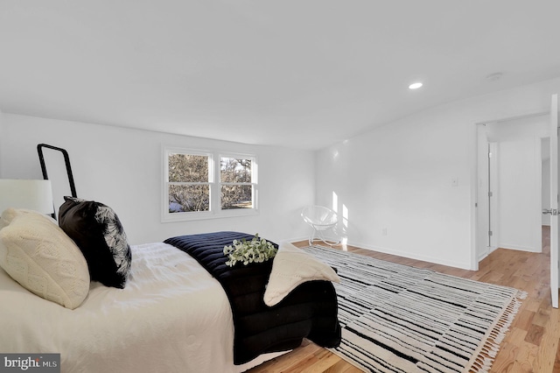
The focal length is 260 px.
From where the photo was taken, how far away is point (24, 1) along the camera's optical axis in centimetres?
154

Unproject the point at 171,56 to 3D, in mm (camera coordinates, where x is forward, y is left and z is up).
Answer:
(2201, 925, 1112)

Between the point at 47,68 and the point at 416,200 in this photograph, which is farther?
the point at 416,200

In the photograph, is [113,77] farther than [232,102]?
No

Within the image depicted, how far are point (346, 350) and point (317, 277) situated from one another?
663 mm

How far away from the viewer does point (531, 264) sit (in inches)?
150

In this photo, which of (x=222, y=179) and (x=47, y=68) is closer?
(x=47, y=68)

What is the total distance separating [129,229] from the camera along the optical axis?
3.56 m

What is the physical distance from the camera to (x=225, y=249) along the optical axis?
1.78m

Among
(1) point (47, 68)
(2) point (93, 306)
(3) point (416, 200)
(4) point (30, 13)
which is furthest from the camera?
(3) point (416, 200)

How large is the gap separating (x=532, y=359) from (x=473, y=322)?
467 mm

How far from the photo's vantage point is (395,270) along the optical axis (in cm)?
357

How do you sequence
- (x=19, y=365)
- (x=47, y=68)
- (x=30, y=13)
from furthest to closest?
(x=47, y=68) → (x=30, y=13) → (x=19, y=365)

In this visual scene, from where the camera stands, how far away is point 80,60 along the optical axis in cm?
211

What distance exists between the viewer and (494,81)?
3.12m

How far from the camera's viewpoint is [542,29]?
2162 millimetres

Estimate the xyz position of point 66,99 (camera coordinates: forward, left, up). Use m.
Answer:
(2.67, 2.21, 0.90)

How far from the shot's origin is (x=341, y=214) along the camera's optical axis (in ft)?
17.6

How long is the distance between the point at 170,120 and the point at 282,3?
89.5 inches

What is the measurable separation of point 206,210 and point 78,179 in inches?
71.1

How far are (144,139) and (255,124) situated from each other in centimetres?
162

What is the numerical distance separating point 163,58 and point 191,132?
182cm

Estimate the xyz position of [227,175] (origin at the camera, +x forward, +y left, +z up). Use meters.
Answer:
(4.67, 0.96, 0.20)
